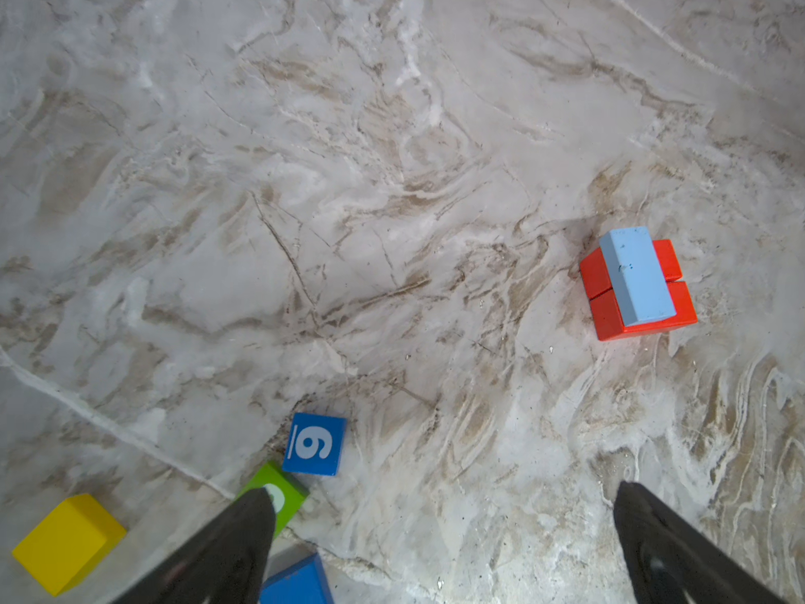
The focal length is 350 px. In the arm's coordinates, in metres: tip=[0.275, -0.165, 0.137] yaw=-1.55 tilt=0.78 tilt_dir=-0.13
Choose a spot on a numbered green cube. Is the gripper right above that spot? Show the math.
Numbered green cube: at (282, 486)
Where the gripper would land: (410, 466)
Error right in the image: about -0.071 m
Error up in the image: about -0.008 m
Image right, in the arm's axes = (cos(yaw), sin(yaw)) = (cos(-1.55), sin(-1.55)) = (0.021, -1.000)
Image up, in the arm's axes = (-sin(yaw), cos(yaw)) = (1.000, 0.021)
Move = error right * image right + error up * image up = -0.071 * (0.021, -1.000) + (-0.008) * (1.000, 0.021) = (-0.009, 0.071) m
Target = tip + move = (0.275, -0.165) + (-0.009, 0.071) = (0.266, -0.094) m
Length of the move = sqrt((-0.009)^2 + 0.071^2) = 0.072 m
Lined up (within 0.02 m)? 0.072 >= 0.02, so no
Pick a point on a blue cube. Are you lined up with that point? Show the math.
Blue cube: at (313, 454)
Where the gripper would land: (410, 466)
Error right in the image: about -0.057 m
Error up in the image: about 0.008 m
Image right, in the arm's axes = (cos(yaw), sin(yaw)) = (cos(-1.55), sin(-1.55)) = (0.021, -1.000)
Image up, in the arm's axes = (-sin(yaw), cos(yaw)) = (1.000, 0.021)
Move = error right * image right + error up * image up = -0.057 * (0.021, -1.000) + 0.008 * (1.000, 0.021) = (0.007, 0.057) m
Target = tip + move = (0.275, -0.165) + (0.007, 0.057) = (0.282, -0.108) m
Length of the move = sqrt(0.007^2 + 0.057^2) = 0.057 m
Lined up (within 0.02 m)? 0.057 >= 0.02, so no
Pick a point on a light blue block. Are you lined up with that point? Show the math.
Light blue block: at (636, 276)
Where the gripper would land: (410, 466)
Error right in the image: about 0.140 m
Error up in the image: about 0.109 m
Image right, in the arm's axes = (cos(yaw), sin(yaw)) = (cos(-1.55), sin(-1.55)) = (0.021, -1.000)
Image up, in the arm's axes = (-sin(yaw), cos(yaw)) = (1.000, 0.021)
Move = error right * image right + error up * image up = 0.140 * (0.021, -1.000) + 0.109 * (1.000, 0.021) = (0.112, -0.138) m
Target = tip + move = (0.275, -0.165) + (0.112, -0.138) = (0.387, -0.303) m
Length of the move = sqrt(0.112^2 + (-0.138)^2) = 0.178 m
Lined up (within 0.02 m)? 0.178 >= 0.02, so no
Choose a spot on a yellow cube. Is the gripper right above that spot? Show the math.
Yellow cube: at (76, 536)
Where the gripper would land: (410, 466)
Error right in the image: about -0.169 m
Error up in the image: about -0.026 m
Image right, in the arm's axes = (cos(yaw), sin(yaw)) = (cos(-1.55), sin(-1.55)) = (0.021, -1.000)
Image up, in the arm's axes = (-sin(yaw), cos(yaw)) = (1.000, 0.021)
Move = error right * image right + error up * image up = -0.169 * (0.021, -1.000) + (-0.026) * (1.000, 0.021) = (-0.030, 0.168) m
Target = tip + move = (0.275, -0.165) + (-0.030, 0.168) = (0.245, 0.003) m
Length of the move = sqrt((-0.030)^2 + 0.168^2) = 0.171 m
Lined up (within 0.02 m)? 0.171 >= 0.02, so no
